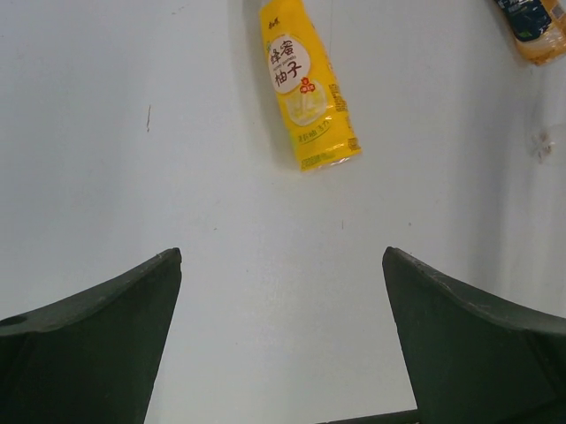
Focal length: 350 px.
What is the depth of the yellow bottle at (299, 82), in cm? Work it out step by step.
Physical size ≈ 5.9 cm
Opposite edges: (275, 90), (332, 72)
Apparent size = √((332 − 275)² + (90 − 72)²) = 60 px
Distance from the camera = focal length × physical size / apparent size = 350 × 5.9 / 60 = 34.4 cm
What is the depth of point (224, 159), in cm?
35.6
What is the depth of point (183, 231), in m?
0.341
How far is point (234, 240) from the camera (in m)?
0.362
